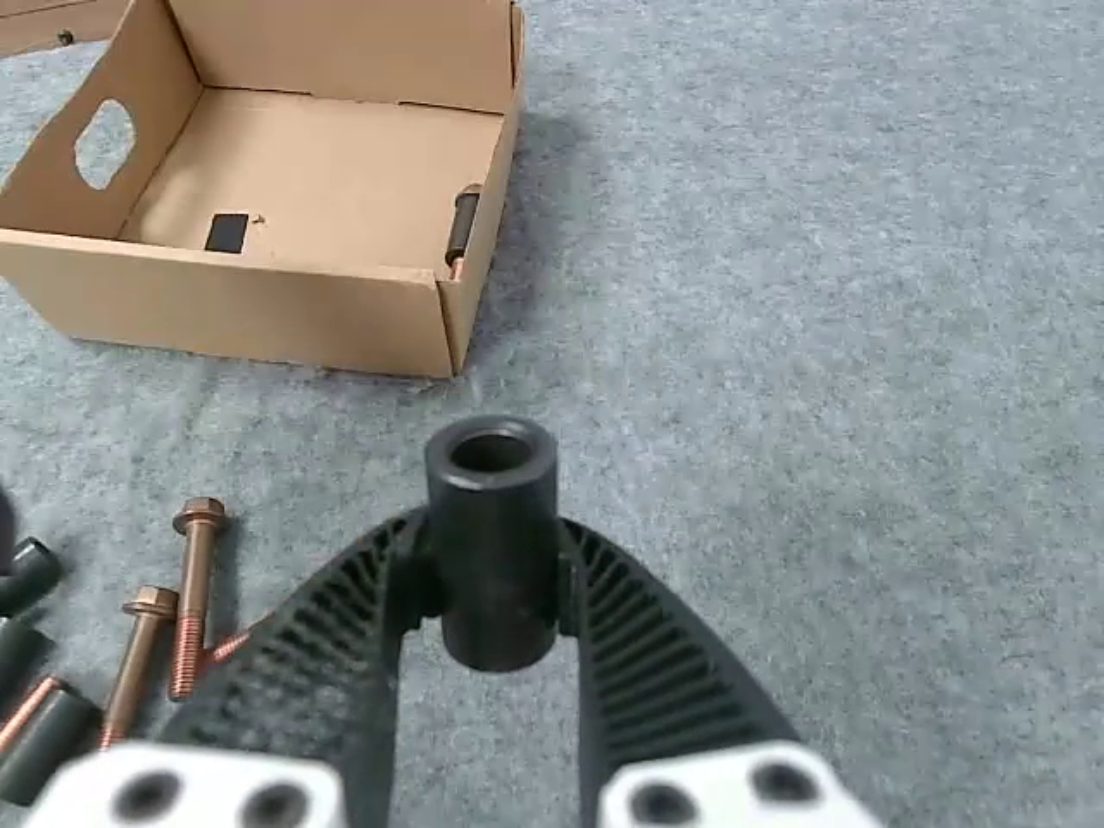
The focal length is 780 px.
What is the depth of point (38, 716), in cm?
26.2
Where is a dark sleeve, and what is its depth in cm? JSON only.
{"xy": [492, 518], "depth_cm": 11.3}
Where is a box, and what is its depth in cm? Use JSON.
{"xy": [259, 311], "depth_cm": 31.5}
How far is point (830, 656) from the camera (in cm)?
29.0
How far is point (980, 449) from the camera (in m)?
0.333
